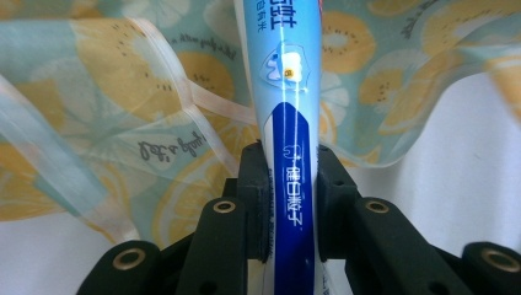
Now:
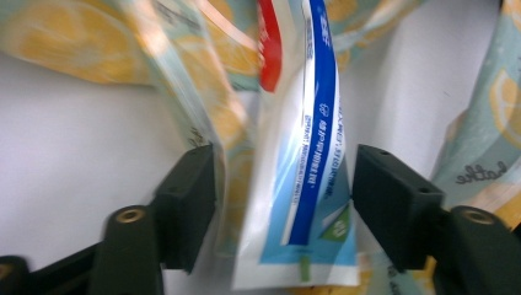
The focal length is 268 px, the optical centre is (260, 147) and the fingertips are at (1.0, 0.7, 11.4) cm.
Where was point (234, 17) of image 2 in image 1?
[237, 93]
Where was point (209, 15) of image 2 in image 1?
[205, 105]
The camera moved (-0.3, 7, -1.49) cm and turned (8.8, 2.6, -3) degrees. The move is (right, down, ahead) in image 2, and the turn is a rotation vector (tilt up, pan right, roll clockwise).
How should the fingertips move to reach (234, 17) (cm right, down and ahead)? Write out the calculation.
In image 1: (237, 93)
Lens distortion: small
Corrected for the turn = (237, 93) rotated by (-8.8, -2.6, 3) degrees = (227, 133)
Parallax in y = 133 - 17 = 116 px
Pixels from centre = 133 - 147 = -14 px
Depth = (focal length × move down - pixels from centre × move ahead) / parallax = (268 × 7 - (-14) × (-1.49)) / 116 = (1876 - 20.86) / 116 = 1855.14 / 116 = 16.0 cm
Right of the camera = (x - centre x) × depth / focal length = (234 - 260) × 16.0 / 268 = -1.6 cm
Down from the camera = (y - centre y) × depth / focal length = (17 - 147) × 16.0 / 268 = -7.8 cm
From the fingertips = (right, down, depth) - fingertips = (-1.6, -7.8, 16.0) - (1.0, 0.7, 11.4) = (-2.6, -8.5, 4.6) cm
Between the fingers? no
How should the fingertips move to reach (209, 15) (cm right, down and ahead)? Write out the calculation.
In image 1: (205, 105)
Lens distortion: small
Corrected for the turn = (205, 105) rotated by (-8.8, -2.6, 3) degrees = (194, 143)
Parallax in y = 143 - 15 = 128 px
Pixels from centre = 143 - 147 = -4 px
Depth = (focal length × move down - pixels from centre × move ahead) / parallax = (268 × 7 - (-4) × (-1.49)) / 128 = (1876 - 5.96) / 128 = 1870.04 / 128 = 14.6 cm
Right of the camera = (x - centre x) × depth / focal length = (209 - 260) × 14.6 / 268 = -2.8 cm
Down from the camera = (y - centre y) × depth / focal length = (15 - 147) × 14.6 / 268 = -7.2 cm
From the fingertips = (right, down, depth) - fingertips = (-2.8, -7.2, 14.6) - (1.0, 0.7, 11.4) = (-3.8, -7.9, 3.2) cm
Between the fingers? no
